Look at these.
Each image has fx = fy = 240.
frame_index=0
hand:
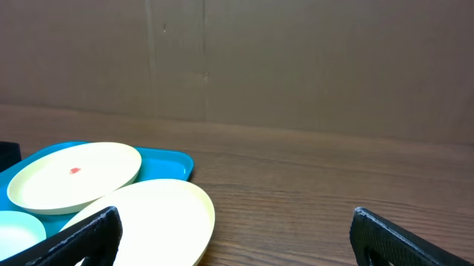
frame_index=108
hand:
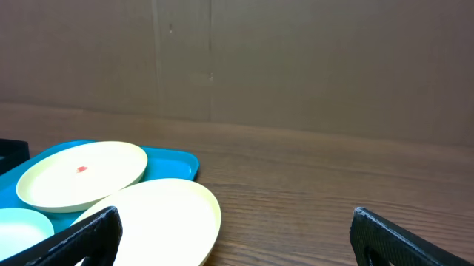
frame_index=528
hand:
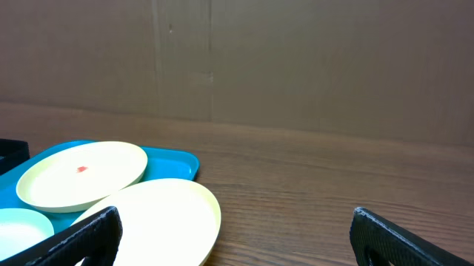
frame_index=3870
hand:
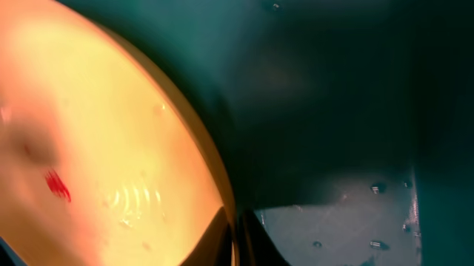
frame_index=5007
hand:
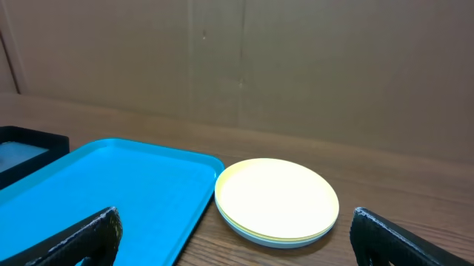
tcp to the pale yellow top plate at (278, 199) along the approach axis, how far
Roughly 0.231 meters
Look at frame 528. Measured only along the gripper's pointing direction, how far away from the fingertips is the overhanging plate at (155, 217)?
Roughly 0.177 meters
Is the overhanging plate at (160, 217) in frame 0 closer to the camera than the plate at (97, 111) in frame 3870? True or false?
False
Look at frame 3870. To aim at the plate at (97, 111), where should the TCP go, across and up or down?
0.065 meters left / 0.033 meters up
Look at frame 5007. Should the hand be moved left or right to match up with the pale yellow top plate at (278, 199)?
Right
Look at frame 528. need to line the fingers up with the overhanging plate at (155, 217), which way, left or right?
Left
